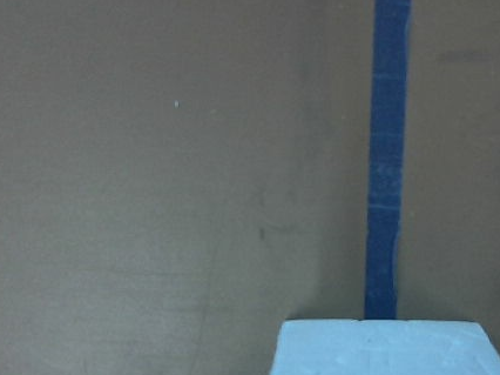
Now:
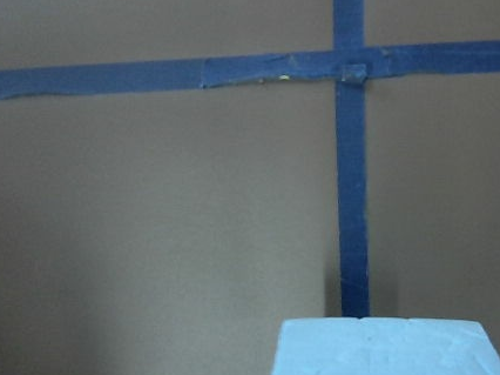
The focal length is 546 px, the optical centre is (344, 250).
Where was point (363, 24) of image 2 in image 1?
out of view
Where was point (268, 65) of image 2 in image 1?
out of view
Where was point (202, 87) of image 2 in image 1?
out of view
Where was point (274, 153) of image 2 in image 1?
out of view
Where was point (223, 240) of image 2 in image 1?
out of view
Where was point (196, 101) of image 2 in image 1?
out of view
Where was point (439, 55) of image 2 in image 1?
out of view
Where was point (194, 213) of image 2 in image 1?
out of view
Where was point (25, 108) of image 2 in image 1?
out of view
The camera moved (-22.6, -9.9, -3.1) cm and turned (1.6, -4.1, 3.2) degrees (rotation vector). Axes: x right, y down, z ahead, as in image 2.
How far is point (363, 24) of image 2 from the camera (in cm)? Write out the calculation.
In image 1: out of view, so can't triangulate
Depth by eye: about 17.8 cm
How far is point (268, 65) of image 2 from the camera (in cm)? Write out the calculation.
In image 1: out of view, so can't triangulate
Depth by eye: about 18.3 cm
